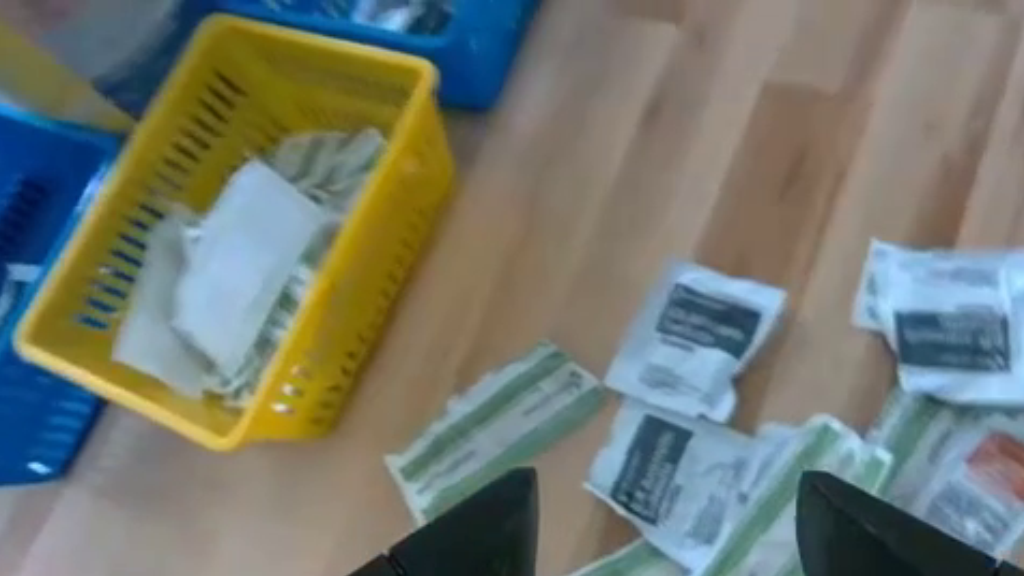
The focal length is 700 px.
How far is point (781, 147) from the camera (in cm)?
27.2
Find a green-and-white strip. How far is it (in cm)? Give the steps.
Pixel: (536, 398)
Edges: (401, 489), (582, 369)
Size in pixels = sqrt((582 - 401)^2 + (489 - 369)^2) = 217 px
Real size ≈ 8.2 cm
Distance from the camera = focal length * real size / size in pixels = 700 * 8.2 / 217 = 26.5 cm
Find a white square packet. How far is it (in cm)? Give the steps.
Pixel: (704, 323)
Edges: (662, 408), (727, 277)
Size in pixels = sqrt((727 - 662)^2 + (408 - 277)^2) = 146 px
Real size ≈ 5.5 cm
Distance from the camera = focal length * real size / size in pixels = 700 * 5.5 / 146 = 26.4 cm
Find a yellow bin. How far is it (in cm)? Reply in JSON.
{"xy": [269, 82], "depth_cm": 29.7}
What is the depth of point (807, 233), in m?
0.260
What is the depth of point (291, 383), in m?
0.239
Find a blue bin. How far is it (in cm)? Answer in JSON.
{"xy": [11, 164], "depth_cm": 32.4}
